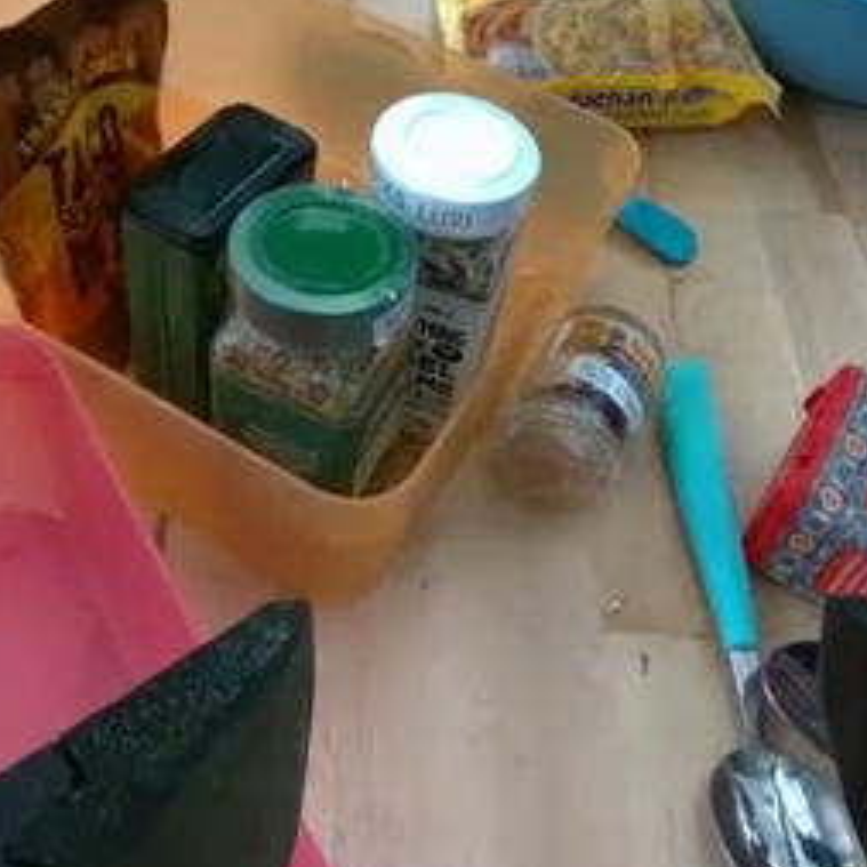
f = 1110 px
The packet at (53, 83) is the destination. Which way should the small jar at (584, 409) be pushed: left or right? left
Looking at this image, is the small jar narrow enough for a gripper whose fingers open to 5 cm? yes
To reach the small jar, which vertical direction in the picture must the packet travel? down
